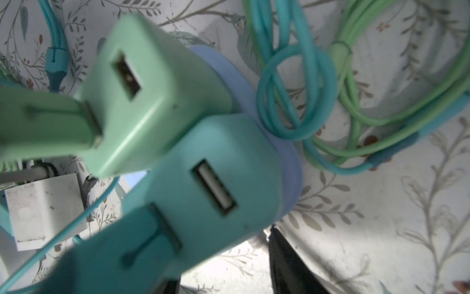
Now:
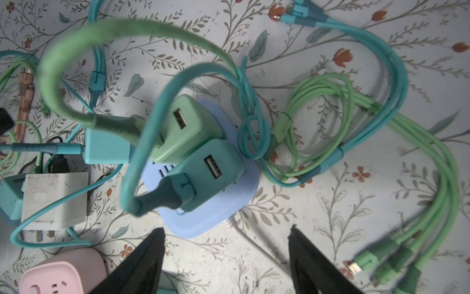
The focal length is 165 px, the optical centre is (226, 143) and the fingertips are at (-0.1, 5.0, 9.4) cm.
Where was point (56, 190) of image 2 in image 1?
[38, 202]
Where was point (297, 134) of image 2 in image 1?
[360, 81]
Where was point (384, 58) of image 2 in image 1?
out of view
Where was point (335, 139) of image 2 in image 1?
[444, 76]
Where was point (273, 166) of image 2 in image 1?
[320, 143]
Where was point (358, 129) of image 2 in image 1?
out of view
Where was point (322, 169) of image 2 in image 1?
[419, 139]
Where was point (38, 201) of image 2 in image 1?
[24, 217]
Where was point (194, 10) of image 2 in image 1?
out of view
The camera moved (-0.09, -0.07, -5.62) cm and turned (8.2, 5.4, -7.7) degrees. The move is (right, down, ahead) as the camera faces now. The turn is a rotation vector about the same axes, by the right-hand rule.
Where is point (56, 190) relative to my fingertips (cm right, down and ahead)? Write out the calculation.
Same point in image 1: (38, 202)
Lens distortion: small
Without the rotation = (38, 202) rotated by (-8.2, -5.4, 7.7) degrees = (-25, 207)
Shift in x = -25 - 56 = -81 px
Pixels from centre = -25 - 226 = -251 px
Depth = (focal length × move right - pixels from centre × move ahead) / shift = (165 × (-0.09) - (-251) × (-5.62)) / (-81) = (-14.85 - 1410.62) / (-81) = -1425.47 / (-81) = 17.6 cm
Right of the camera ≈ -18.2 cm
Down from the camera ≈ 4.8 cm
Offset = (right, down, depth) - fingertips = (-18.2, 4.8, 17.6) - (-0.1, 5.0, 9.4) = (-18.1, -0.2, 8.2) cm
Is that point where the fingertips would close? no
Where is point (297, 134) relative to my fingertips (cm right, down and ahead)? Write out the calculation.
Same point in image 1: (360, 81)
Lens distortion: small
Without the rotation = (360, 81) rotated by (-8.2, -5.4, 7.7) degrees = (337, 125)
Shift in x = 337 - 297 = 40 px
Pixels from centre = 337 - 226 = 111 px
Depth = (focal length × move right - pixels from centre × move ahead) / shift = (165 × (-0.09) - 111 × (-5.62)) / 40 = (-14.85 - (-623.82)) / 40 = 608.97 / 40 = 15.2 cm
Right of the camera = (x - centre x) × depth / focal length = (297 - 226) × 15.2 / 165 = 6.5 cm
Down from the camera = (y - centre y) × depth / focal length = (134 - 143) × 15.2 / 165 = -0.8 cm
Offset = (right, down, depth) - fingertips = (6.5, -0.8, 15.2) - (-0.1, 5.0, 9.4) = (6.6, -5.8, 5.8) cm
Is that point where the fingertips would close? no
